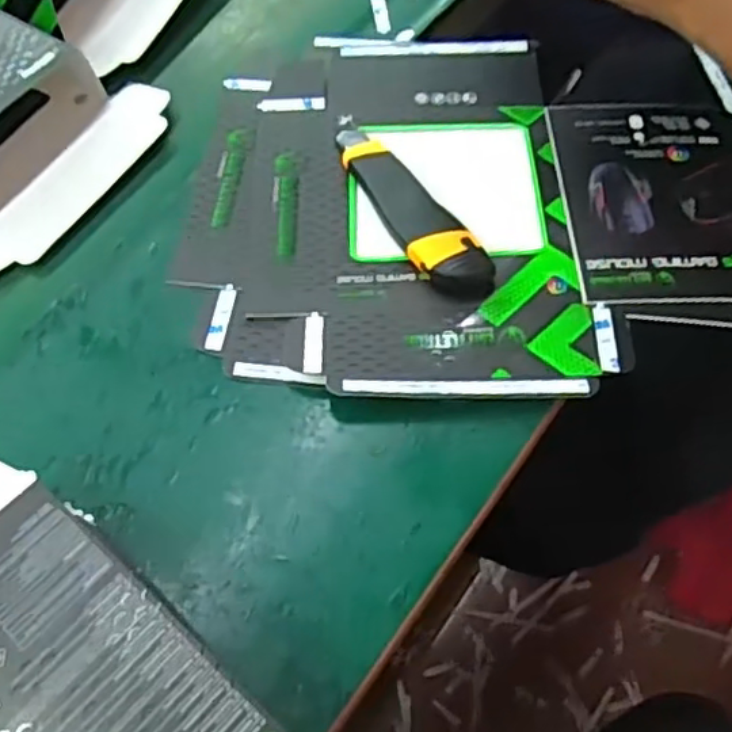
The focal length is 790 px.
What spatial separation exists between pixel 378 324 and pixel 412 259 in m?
0.050

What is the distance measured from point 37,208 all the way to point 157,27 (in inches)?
8.43

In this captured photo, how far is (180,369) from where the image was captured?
1.594 ft

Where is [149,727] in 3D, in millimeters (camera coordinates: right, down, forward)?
(-89, 149, 314)

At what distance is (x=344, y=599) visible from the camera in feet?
1.346

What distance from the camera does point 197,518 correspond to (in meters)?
0.435

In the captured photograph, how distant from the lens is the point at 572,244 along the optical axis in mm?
521

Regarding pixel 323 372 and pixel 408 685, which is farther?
pixel 408 685

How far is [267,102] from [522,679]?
85.5 centimetres

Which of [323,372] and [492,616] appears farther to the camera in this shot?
[492,616]

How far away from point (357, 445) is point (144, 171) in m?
0.279

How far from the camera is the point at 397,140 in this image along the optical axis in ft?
1.866

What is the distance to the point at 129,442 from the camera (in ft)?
1.517

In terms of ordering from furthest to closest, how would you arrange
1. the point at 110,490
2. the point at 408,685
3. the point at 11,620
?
the point at 408,685
the point at 110,490
the point at 11,620

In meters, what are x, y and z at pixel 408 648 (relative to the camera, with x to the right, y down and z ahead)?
(0.061, 0.413, 1.139)

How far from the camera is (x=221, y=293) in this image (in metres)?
0.514

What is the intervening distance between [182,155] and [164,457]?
244mm

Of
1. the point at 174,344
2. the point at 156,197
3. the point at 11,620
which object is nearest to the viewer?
the point at 11,620

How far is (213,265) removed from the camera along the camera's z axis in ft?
1.733

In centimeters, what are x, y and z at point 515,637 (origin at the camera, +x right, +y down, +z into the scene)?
(21.5, 39.5, 114.1)

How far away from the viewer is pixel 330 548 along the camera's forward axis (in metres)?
0.424

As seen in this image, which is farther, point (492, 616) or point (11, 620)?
point (492, 616)

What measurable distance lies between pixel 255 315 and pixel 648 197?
10.72 inches
